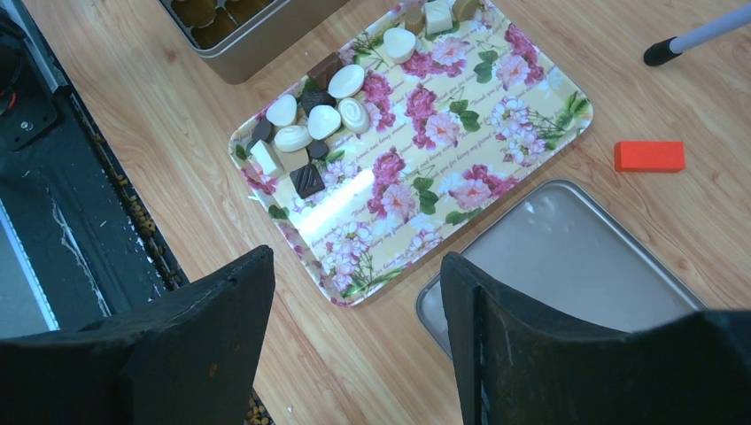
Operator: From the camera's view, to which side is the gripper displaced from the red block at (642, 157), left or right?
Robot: left
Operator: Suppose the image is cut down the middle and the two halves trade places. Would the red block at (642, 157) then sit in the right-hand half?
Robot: no
